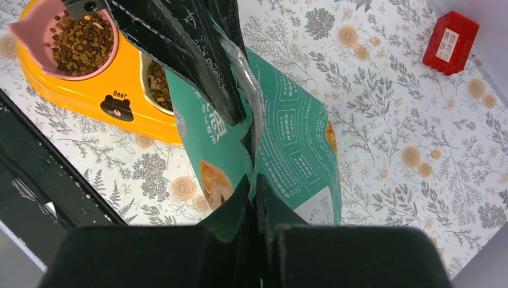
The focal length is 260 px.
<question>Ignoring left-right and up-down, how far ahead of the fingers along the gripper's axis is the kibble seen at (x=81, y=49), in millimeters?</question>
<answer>287 mm</answer>
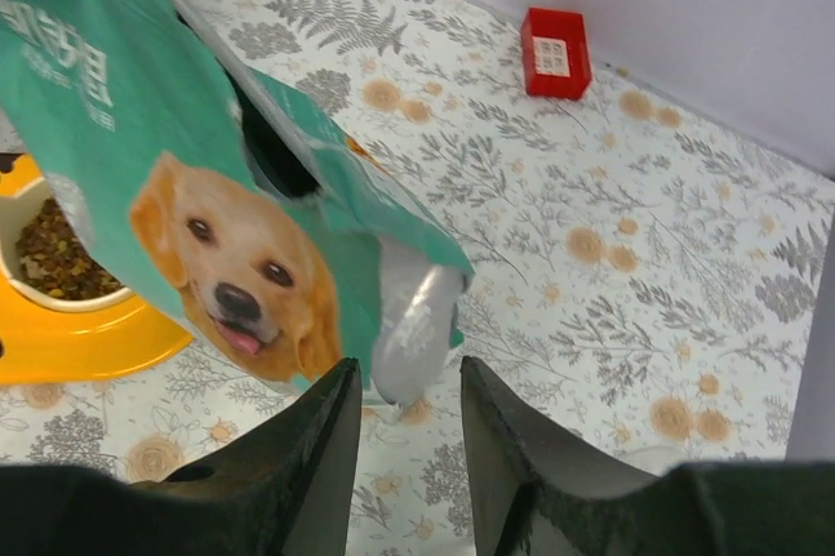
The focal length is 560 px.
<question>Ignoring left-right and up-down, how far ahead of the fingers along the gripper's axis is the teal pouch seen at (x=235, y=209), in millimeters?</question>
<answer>72 mm</answer>
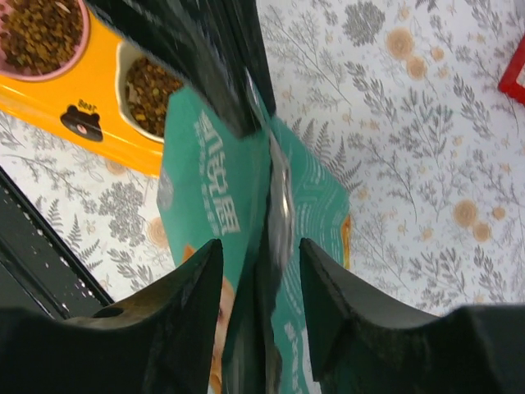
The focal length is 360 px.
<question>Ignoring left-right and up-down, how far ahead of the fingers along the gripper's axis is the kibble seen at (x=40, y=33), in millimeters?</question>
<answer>323 mm</answer>
